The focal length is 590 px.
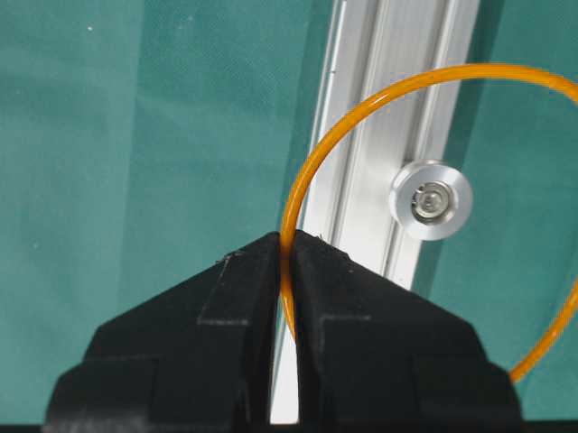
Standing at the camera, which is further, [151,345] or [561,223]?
[561,223]

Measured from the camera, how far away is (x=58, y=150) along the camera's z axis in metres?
0.291

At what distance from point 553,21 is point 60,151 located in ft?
0.815

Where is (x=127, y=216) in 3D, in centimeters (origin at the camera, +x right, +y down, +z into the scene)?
(-8.2, -0.4, 30.7)

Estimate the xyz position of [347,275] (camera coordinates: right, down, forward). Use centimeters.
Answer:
(1.1, 0.9, 10.8)

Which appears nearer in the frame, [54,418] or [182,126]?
[54,418]

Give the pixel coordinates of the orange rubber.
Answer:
[367,105]

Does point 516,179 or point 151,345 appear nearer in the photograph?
point 151,345

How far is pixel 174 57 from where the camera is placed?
0.912ft

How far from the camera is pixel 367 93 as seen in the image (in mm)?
263

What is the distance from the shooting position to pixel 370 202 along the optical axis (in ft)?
0.923

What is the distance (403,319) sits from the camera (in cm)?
8.6

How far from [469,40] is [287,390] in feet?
0.660

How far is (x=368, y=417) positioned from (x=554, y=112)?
27.7cm

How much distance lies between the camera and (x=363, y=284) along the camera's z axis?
0.336ft

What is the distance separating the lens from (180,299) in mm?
94

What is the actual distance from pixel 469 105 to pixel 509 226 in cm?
7.4

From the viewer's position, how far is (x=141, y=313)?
0.290ft
